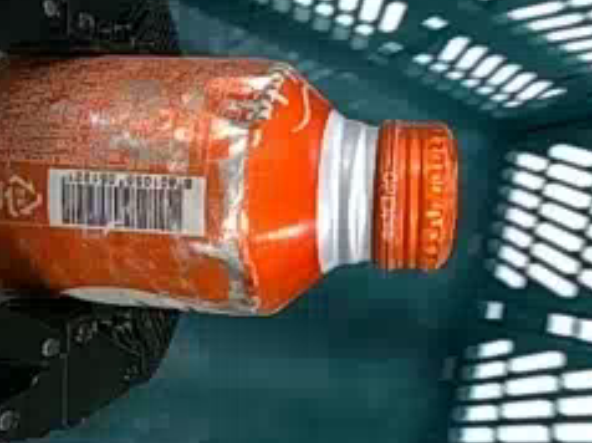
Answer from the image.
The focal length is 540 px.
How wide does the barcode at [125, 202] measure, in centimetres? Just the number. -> 1.3
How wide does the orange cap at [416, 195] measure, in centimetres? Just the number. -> 2.0
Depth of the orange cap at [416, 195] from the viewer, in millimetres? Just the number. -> 131
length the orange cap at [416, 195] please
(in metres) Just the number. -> 0.036
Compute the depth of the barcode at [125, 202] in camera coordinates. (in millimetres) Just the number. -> 123
